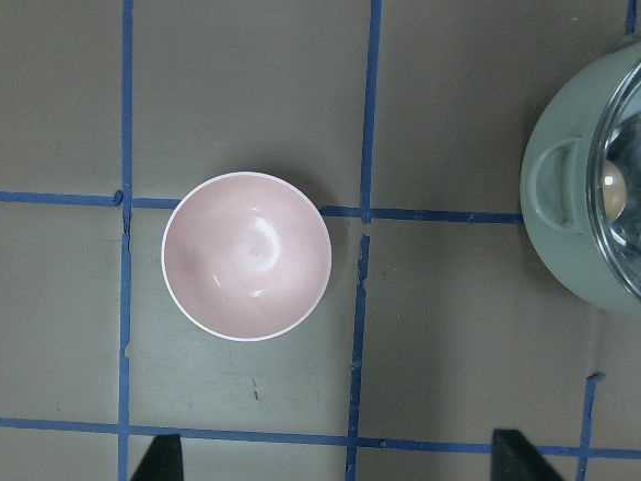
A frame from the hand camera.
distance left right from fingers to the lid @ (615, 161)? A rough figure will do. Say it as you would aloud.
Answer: right: twenty-seven centimetres
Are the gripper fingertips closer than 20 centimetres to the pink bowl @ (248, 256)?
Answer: no
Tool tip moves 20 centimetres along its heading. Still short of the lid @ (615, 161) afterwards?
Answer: yes
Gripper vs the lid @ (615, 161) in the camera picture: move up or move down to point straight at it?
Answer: up
